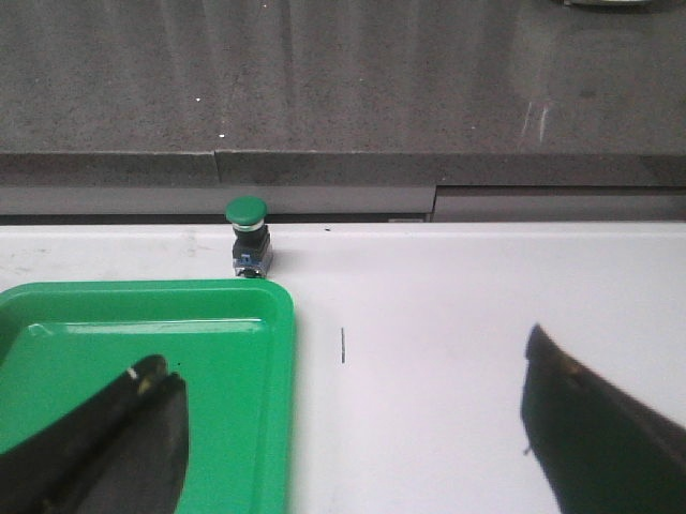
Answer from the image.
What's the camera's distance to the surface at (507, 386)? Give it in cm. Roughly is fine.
43 cm.
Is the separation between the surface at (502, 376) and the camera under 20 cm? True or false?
False.
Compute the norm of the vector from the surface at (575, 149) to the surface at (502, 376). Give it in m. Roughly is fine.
0.24 m.
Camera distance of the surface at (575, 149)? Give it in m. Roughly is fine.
0.53 m.
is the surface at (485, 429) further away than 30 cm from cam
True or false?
True.
